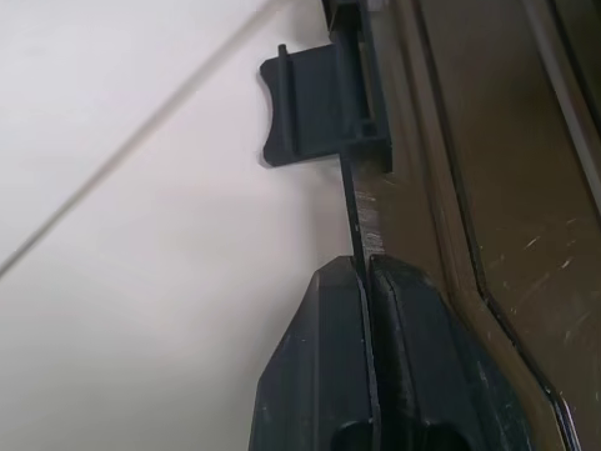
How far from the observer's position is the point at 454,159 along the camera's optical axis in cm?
11.1

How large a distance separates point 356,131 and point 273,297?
4.1 centimetres

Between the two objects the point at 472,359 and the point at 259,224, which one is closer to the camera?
the point at 472,359

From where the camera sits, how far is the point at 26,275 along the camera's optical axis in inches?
4.75

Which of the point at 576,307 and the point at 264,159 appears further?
the point at 264,159

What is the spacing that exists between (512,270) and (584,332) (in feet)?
0.06

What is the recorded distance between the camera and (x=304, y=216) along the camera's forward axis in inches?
4.36

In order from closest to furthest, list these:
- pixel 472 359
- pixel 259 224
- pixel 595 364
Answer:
1. pixel 472 359
2. pixel 595 364
3. pixel 259 224

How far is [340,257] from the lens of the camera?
3.74 inches

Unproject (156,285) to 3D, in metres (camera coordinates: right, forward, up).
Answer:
(-0.032, 0.113, -0.014)

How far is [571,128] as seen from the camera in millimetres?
110

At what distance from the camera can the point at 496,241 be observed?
3.99 inches

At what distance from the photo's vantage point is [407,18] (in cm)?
12.8

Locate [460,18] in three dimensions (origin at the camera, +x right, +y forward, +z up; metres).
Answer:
(0.041, 0.126, 0.054)

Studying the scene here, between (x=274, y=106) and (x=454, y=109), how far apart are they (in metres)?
0.04

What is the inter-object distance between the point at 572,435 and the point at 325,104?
0.09 metres

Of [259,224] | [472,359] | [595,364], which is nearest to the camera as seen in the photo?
[472,359]

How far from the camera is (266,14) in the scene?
14.1 cm

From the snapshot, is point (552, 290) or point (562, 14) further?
point (562, 14)

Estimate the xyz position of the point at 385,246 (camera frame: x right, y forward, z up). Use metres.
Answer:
(0.018, 0.103, -0.004)

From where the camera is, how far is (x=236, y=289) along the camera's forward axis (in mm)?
108

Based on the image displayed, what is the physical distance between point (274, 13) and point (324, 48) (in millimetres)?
26
